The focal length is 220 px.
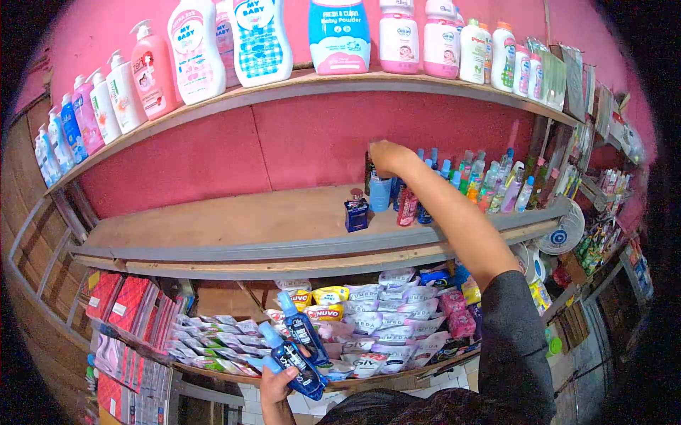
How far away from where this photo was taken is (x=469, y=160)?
1.825 ft

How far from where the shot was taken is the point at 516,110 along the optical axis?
49.8 cm

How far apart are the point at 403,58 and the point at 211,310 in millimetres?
1079

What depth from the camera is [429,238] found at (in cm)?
40.3

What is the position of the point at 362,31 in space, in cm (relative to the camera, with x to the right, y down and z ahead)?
(4.6, -26.6, 23.5)

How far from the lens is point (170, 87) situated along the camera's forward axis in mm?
265

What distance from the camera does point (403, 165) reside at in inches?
13.44

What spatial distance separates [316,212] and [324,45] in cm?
38.9

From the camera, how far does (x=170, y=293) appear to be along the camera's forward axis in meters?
0.80

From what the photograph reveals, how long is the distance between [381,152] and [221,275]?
17.60 inches

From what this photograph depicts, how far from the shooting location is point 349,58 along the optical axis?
262mm

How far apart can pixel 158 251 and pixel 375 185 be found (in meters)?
0.55

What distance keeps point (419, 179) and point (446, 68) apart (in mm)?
201

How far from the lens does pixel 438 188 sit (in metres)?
0.31

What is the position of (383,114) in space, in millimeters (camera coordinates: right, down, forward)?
(146, -275, 554)

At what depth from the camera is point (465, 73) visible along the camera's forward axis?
285 millimetres

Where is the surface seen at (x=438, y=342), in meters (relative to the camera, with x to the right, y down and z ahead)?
(0.320, 0.391, 0.510)
